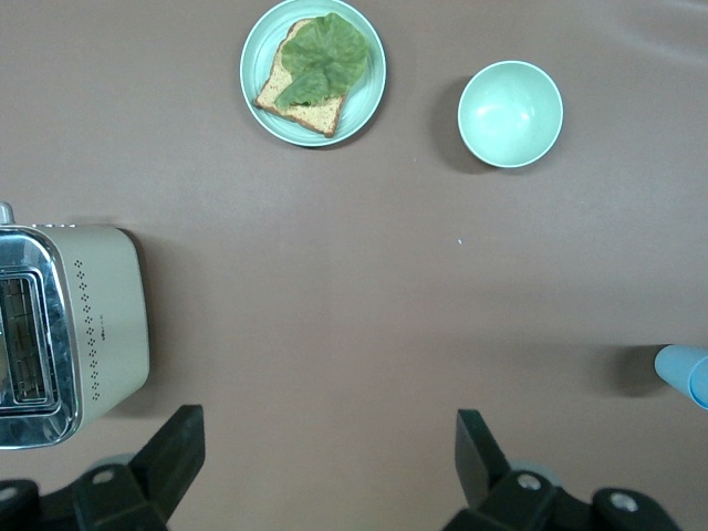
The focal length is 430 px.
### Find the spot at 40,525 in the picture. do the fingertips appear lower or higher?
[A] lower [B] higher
[B] higher

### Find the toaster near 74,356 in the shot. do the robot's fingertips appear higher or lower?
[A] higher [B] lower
[B] lower

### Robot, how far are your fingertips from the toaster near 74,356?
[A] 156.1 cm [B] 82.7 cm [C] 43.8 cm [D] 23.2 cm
[C] 43.8 cm

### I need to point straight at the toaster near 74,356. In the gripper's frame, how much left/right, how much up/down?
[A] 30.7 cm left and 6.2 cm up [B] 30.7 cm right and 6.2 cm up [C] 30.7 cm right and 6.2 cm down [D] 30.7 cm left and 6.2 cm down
[D] 30.7 cm left and 6.2 cm down

